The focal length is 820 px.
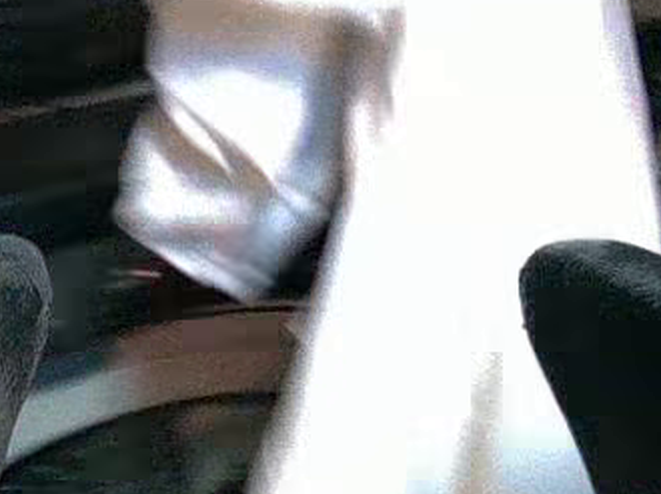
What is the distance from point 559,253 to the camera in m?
0.104

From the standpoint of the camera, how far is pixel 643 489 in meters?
0.086

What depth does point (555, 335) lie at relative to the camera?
0.335ft

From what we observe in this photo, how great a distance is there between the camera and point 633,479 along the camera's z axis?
3.44 inches

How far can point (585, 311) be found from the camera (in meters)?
0.097

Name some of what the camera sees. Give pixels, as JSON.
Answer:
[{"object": "cloth", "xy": [457, 113]}]

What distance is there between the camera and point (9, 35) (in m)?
0.535

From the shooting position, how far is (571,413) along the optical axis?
0.100 m
